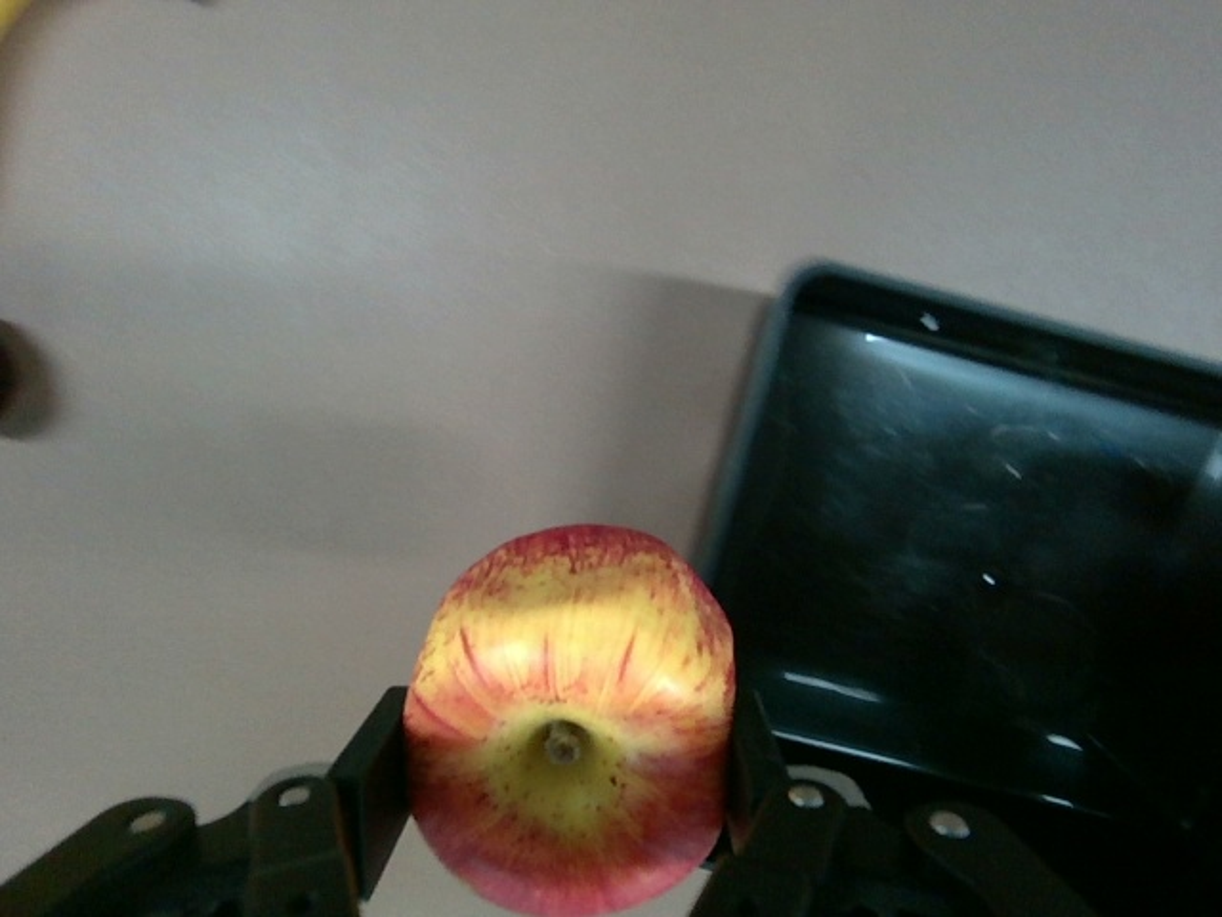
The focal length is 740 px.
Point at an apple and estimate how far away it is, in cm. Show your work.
Location: (569, 719)
Edges: (403, 722), (730, 722)
Size in the image = 730 - 403 = 327 px
Actual size: about 6.1 cm
Depth = focal length * actual size / size in the image = 740 * 6.1 / 327 = 13.8 cm
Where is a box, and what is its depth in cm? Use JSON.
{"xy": [993, 554], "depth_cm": 37.0}
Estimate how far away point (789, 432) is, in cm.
36.2
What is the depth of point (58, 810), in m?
0.431
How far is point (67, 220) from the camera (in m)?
0.359
